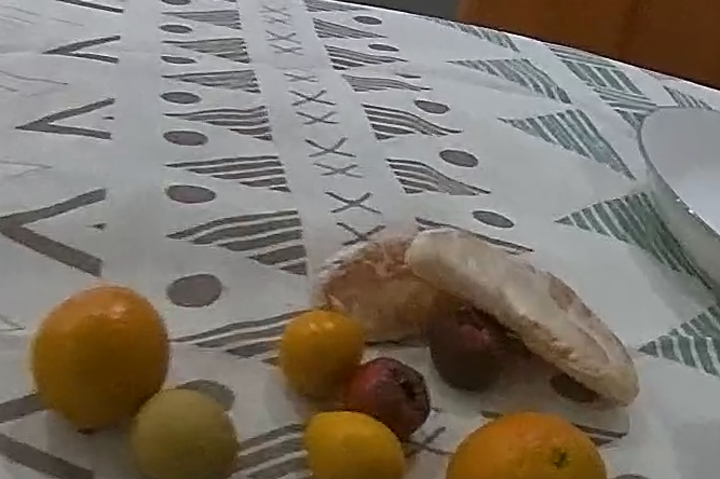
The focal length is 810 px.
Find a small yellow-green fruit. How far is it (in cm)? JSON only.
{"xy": [184, 438], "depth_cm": 18.8}
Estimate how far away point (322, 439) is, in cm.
20.3
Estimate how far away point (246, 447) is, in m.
0.21
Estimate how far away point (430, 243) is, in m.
0.25
